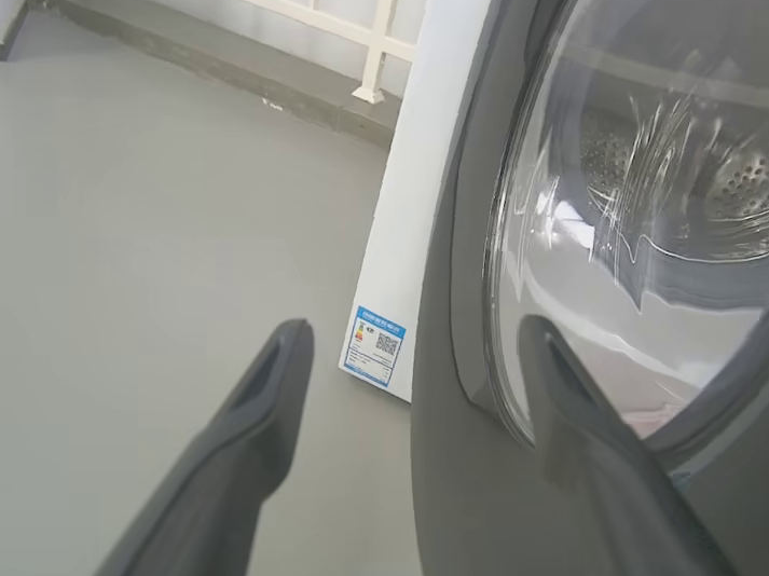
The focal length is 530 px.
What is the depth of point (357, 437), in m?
0.675
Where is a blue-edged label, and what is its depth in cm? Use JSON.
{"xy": [374, 345], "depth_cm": 69.1}
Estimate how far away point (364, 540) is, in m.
0.566
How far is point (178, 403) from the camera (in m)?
0.654
